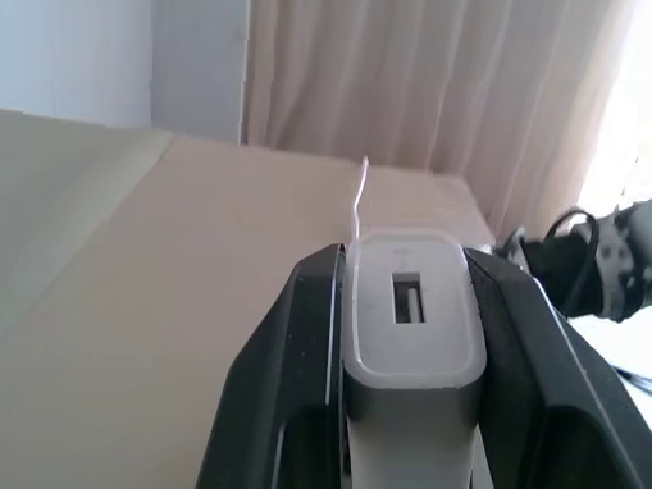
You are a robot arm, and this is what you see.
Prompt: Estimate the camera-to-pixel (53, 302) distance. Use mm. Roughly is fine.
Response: 386 mm

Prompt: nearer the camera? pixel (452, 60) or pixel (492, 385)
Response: pixel (492, 385)

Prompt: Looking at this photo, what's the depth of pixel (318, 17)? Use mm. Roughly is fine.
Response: 1146 mm

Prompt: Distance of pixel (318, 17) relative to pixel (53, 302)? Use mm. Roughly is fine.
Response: 967 mm

